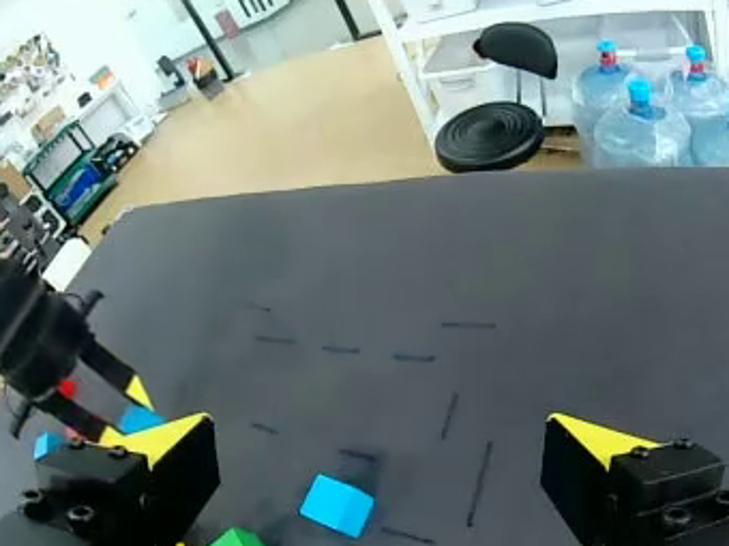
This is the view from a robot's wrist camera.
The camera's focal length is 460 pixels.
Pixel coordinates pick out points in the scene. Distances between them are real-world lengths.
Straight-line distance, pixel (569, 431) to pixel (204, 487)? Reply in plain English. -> Taking depth into account, pixel (569, 431) and pixel (204, 487) are 0.09 m apart.
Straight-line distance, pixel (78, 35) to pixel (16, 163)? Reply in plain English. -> Taking depth into account, pixel (78, 35) and pixel (16, 163) are 1.48 m apart.
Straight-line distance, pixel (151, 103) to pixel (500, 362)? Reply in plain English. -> Taking depth into account, pixel (151, 103) and pixel (500, 362) are 5.17 m apart.
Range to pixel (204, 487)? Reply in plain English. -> Pixel (204, 487) sits 0.10 m from the camera.
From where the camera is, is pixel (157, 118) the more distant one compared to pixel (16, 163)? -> yes
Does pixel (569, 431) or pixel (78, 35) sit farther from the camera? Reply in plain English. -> Checking pixel (569, 431) against pixel (78, 35), the farther from the camera turns out to be pixel (78, 35).
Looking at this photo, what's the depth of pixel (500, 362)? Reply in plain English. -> The depth of pixel (500, 362) is 0.30 m.
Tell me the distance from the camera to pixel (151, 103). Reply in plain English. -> The camera depth at pixel (151, 103) is 4.40 m.
